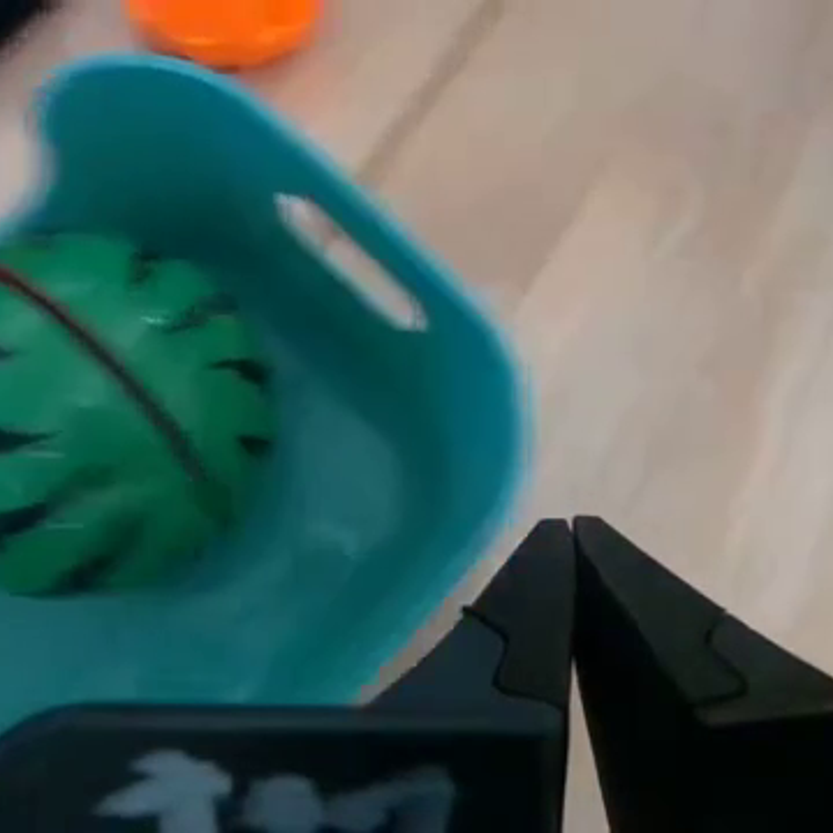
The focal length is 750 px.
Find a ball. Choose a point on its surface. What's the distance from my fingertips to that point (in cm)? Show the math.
Where the fingertips would meet: pixel (566, 546), depth ≈ 10.9 cm
Ball: pixel (70, 415), depth ≈ 11.2 cm
Forward = object depth − fingertip depth = 11.2 − 10.9 = 0.3 cm
Right of the fingertips ≈ -7.4 cm
Down from the fingertips ≈ -1.9 cm
Straight-line distance = √(forward² + right² + down²) = √(0.3² + (-7.4)² + (-1.9)²) = 7.6 cm
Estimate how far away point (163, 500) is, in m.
0.122
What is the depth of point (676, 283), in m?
0.189
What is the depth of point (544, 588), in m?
0.079
